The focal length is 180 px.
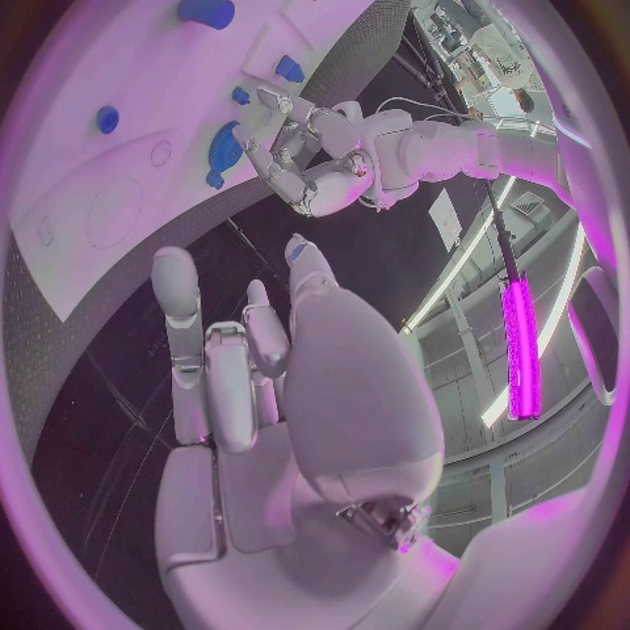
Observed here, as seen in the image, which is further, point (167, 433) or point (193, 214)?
point (167, 433)

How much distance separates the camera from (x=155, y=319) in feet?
1.783

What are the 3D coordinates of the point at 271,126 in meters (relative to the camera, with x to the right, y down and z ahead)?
(-0.068, -0.270, 0.246)

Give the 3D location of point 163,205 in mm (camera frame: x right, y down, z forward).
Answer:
(-177, -107, 157)

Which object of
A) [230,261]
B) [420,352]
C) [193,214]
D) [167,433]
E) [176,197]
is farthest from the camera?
[420,352]

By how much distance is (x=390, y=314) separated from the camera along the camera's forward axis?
109.7cm

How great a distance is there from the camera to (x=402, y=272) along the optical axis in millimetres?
1006

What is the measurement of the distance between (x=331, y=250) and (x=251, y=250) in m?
0.453

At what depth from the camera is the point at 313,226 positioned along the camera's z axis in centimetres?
93.2

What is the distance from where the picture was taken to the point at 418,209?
882 mm

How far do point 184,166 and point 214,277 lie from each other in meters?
0.687

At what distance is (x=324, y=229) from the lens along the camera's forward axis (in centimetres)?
93.4

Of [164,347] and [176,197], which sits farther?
[164,347]

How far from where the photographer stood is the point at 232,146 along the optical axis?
0.178 metres

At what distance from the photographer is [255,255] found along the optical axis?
3.143 ft

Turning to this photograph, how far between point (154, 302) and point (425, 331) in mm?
3576

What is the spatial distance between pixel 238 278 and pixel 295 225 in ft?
1.275

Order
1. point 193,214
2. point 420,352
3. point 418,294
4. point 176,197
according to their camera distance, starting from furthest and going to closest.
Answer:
1. point 420,352
2. point 418,294
3. point 193,214
4. point 176,197

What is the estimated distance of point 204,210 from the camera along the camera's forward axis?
25.8 centimetres

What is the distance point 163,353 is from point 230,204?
54.8 centimetres

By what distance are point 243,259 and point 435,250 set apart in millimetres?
1184

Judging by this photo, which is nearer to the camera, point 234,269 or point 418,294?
point 234,269

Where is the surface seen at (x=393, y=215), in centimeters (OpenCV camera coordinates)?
(48.5, -45.7, 89.9)
